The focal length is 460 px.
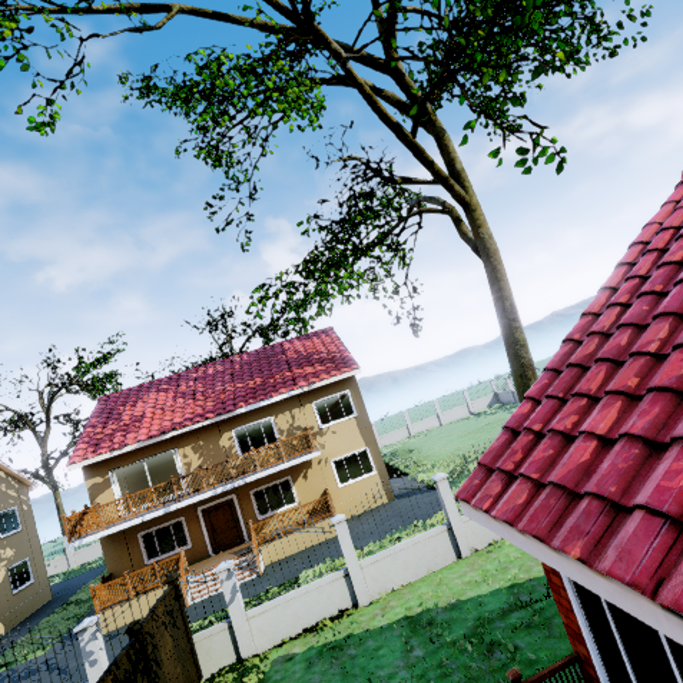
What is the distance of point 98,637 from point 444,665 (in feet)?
28.2

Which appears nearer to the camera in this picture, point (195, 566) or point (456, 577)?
point (456, 577)

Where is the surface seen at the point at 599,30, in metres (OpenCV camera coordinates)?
(9.56, -11.51, 15.60)

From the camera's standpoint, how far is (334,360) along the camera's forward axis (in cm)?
2460

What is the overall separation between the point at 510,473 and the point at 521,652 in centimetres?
558

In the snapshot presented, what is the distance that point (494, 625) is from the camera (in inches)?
368

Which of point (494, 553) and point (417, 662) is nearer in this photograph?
point (417, 662)

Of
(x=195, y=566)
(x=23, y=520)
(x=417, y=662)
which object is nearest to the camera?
(x=417, y=662)

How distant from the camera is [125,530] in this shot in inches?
862

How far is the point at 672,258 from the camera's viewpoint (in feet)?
16.0

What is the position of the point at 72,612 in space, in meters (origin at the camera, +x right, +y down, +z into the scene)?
(-13.06, 13.27, 24.67)

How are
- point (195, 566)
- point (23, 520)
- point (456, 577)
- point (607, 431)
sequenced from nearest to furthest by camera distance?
point (607, 431) → point (456, 577) → point (195, 566) → point (23, 520)

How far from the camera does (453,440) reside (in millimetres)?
32300

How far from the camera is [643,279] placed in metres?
5.33

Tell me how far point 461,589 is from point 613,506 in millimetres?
9448

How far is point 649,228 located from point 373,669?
9.70 meters

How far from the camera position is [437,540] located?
1320cm

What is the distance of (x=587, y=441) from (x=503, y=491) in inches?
46.9

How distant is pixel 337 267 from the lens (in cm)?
2285

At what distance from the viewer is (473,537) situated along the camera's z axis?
1330 cm

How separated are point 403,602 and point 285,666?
3.06 metres

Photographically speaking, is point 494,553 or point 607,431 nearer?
point 607,431

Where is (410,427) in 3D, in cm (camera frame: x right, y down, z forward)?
(656, 790, 4237)
